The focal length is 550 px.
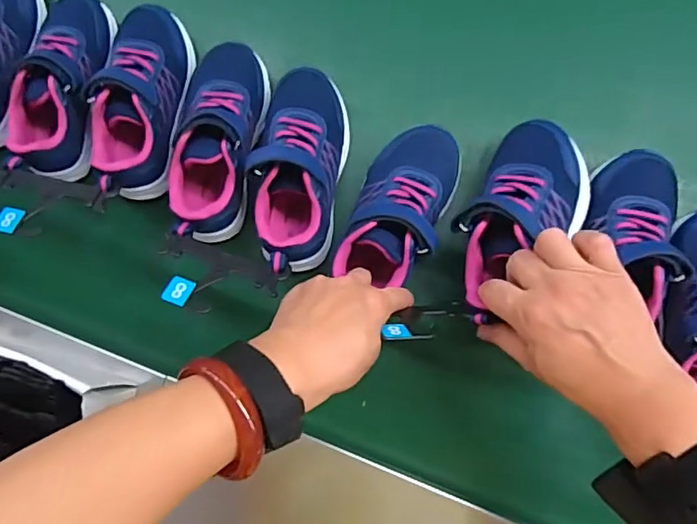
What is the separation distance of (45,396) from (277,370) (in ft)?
0.617

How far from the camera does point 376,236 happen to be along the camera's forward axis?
423 millimetres

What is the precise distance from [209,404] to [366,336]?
0.362 feet

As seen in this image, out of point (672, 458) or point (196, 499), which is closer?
point (672, 458)

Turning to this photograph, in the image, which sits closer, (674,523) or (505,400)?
(674,523)

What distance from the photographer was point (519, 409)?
464mm

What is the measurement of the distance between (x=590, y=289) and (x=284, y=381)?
193 mm

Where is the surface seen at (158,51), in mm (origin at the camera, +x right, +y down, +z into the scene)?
(-166, -183, 473)

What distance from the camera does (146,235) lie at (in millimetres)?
497

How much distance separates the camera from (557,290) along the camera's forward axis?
0.350 m

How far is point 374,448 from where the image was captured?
1.536 feet

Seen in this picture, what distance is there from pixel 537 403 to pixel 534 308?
146 millimetres

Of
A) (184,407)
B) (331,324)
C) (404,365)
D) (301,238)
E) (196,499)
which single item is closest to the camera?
(184,407)

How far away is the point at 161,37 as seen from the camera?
1.564 ft

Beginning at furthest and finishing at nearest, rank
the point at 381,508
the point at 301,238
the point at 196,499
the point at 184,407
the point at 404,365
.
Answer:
the point at 381,508
the point at 196,499
the point at 404,365
the point at 301,238
the point at 184,407

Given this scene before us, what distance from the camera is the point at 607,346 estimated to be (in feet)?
1.081

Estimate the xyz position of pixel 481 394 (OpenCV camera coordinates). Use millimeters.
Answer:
(112, 112, 472)

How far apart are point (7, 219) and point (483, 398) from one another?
1.351 feet

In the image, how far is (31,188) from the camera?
1.467 feet

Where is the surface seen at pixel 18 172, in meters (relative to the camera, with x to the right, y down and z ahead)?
(-0.275, -0.075, 0.443)

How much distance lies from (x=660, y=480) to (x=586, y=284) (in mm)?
113

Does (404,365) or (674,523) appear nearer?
(674,523)

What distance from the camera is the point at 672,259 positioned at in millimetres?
401
